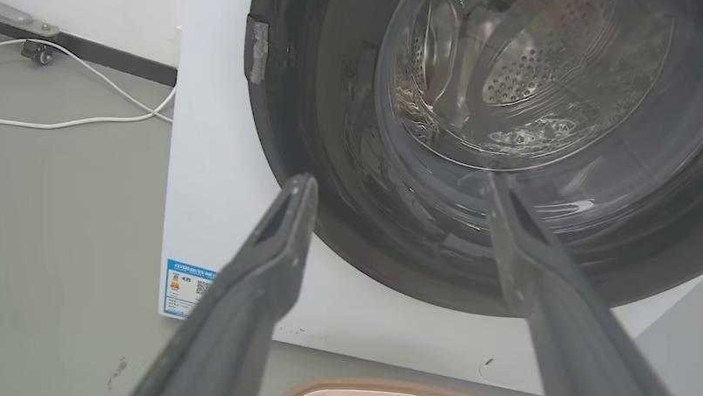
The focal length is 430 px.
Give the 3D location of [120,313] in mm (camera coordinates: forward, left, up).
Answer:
(633, 310, -154)

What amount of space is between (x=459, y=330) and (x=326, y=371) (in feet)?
0.65

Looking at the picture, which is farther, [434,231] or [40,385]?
[40,385]

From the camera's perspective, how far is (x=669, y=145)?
0.36 meters

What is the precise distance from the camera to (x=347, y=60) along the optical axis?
334mm

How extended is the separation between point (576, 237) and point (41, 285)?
0.69 m

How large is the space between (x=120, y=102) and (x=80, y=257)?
0.44 metres

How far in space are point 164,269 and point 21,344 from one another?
0.20m

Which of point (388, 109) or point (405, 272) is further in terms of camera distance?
point (405, 272)

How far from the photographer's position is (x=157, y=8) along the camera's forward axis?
956 mm

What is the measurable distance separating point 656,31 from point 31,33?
4.057 ft

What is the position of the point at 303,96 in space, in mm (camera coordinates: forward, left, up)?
(346, 38, 81)

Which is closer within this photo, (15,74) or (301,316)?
(301,316)

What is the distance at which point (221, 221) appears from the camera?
1.588ft

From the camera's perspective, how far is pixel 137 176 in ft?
2.75

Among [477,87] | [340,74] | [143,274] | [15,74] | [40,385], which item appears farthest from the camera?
[15,74]

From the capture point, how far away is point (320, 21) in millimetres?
310

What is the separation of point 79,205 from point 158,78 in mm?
441

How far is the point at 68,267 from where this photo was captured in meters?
0.67

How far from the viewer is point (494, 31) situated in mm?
360

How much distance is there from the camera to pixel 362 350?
2.035 feet

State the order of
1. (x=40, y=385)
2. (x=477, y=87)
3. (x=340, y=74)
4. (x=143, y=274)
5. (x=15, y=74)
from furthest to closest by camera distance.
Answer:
(x=15, y=74) → (x=143, y=274) → (x=40, y=385) → (x=477, y=87) → (x=340, y=74)

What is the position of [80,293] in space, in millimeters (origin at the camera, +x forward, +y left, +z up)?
(642, 369, -128)
